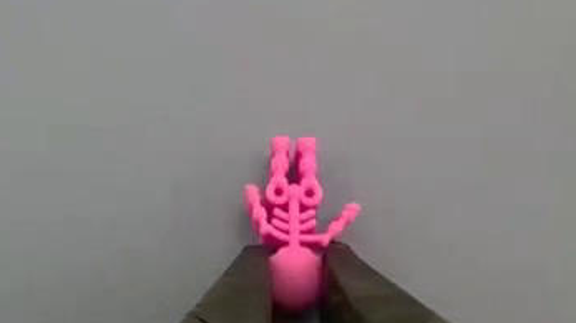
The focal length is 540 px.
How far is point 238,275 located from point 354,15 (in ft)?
0.266

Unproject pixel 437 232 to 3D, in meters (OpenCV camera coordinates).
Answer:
(0.033, 0.016, 0.121)

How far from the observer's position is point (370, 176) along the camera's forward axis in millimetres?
124

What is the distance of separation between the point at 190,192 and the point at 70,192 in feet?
0.085

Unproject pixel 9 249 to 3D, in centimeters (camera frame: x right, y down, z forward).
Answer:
(-5.8, 1.8, 10.9)

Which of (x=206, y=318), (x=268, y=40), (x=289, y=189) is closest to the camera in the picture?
(x=206, y=318)

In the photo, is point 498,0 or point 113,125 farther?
point 498,0

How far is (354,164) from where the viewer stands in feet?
0.410

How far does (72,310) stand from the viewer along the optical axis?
10.6 cm

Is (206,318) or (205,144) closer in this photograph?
(206,318)

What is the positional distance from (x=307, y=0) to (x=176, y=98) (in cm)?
4.3

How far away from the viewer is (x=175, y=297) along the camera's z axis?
4.30 inches

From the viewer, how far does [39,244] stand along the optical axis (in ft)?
0.360

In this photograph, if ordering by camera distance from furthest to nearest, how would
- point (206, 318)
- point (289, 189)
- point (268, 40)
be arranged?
point (268, 40), point (289, 189), point (206, 318)

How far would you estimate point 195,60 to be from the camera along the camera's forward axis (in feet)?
0.429

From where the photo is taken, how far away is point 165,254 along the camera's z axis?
4.42 inches

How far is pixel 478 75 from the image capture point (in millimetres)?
138

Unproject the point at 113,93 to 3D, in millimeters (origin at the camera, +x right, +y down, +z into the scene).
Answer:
(-41, -16, 125)

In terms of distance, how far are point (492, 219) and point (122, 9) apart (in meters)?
0.101

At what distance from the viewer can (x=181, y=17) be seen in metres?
0.135

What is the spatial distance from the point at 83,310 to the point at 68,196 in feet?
0.082
